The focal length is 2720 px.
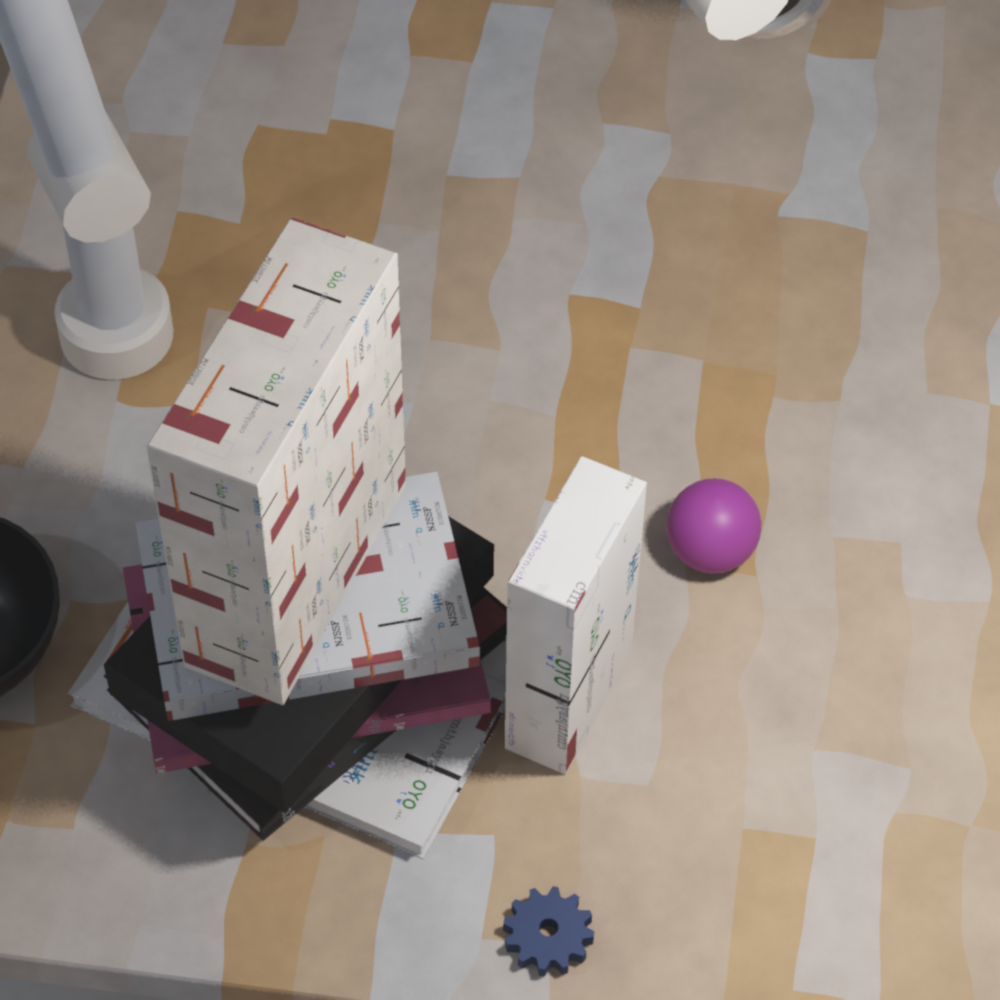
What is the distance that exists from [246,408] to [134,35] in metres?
0.644

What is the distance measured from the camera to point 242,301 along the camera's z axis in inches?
53.50

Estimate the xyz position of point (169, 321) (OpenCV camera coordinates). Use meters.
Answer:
(-0.208, -0.113, 1.715)

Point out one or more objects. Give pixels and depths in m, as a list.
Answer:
- box [572,613]: 1.417 m

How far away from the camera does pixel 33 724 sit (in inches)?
62.03

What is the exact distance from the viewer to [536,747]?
5.083 ft

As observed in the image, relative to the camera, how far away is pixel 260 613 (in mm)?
1394

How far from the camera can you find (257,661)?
143.7 centimetres

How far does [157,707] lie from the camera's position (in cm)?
150.0

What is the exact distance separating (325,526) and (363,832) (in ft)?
0.681

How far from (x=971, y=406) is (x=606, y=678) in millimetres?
322

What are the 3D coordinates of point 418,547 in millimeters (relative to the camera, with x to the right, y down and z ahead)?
(-46, 27, 1524)

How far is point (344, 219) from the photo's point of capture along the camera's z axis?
1794mm

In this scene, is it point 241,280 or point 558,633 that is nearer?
point 558,633

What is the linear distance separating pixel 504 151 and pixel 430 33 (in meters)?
0.120

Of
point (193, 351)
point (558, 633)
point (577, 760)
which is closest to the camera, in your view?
point (558, 633)

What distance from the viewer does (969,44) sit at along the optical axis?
1888mm

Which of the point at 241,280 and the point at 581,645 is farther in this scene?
the point at 241,280
